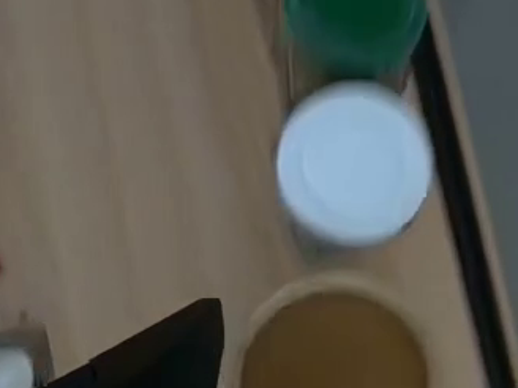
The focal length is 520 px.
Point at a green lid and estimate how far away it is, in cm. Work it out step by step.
Location: (354, 7)
Opposite edges: (285, 11), (425, 11)
Size in the image = 425 - 285 = 140 px
Real size ≈ 4.2 cm
Depth = focal length * real size / size in the image = 520 * 4.2 / 140 = 15.6 cm
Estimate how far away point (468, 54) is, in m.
1.25
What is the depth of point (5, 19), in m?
0.25
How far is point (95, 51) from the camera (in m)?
0.25
